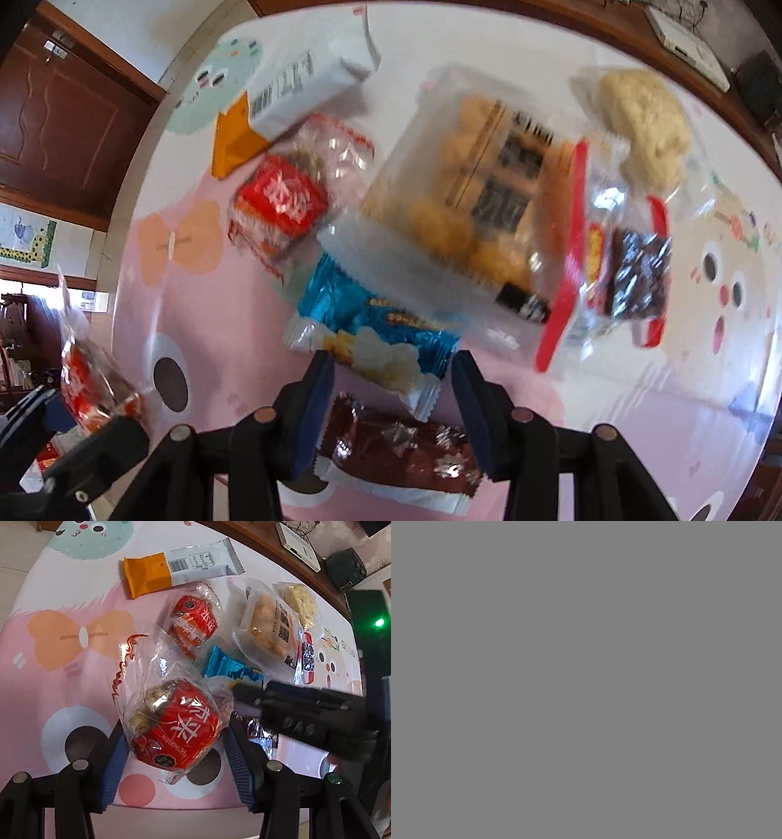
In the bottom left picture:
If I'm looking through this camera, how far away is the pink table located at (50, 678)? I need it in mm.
In camera coordinates, the pink table located at (50, 678) has a depth of 157 millimetres.
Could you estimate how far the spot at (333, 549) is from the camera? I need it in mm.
Relative to the camera, the spot at (333, 549) sits at a depth of 1131 millimetres.
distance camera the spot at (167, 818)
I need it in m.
The camera is separated from the spot at (167, 818) by 0.149 metres.
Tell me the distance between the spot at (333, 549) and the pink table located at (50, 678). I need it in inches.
From the spot at (333, 549) to the pink table located at (50, 678) it is 71.2 inches.
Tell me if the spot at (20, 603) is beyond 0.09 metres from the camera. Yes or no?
Yes
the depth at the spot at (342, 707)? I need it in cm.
Relative to the camera, the spot at (342, 707) sits at a depth of 12.5 centimetres.
